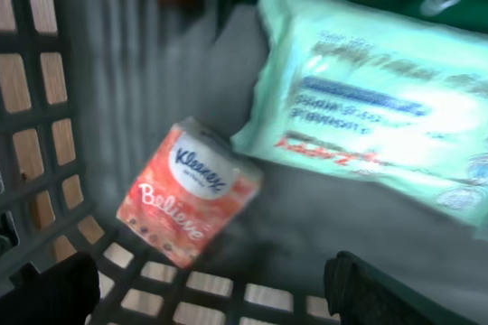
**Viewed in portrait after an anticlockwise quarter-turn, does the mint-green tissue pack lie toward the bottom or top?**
Top

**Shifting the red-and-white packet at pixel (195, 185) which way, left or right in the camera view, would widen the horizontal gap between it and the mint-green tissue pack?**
Left

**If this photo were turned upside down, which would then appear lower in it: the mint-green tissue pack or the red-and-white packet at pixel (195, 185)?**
The mint-green tissue pack

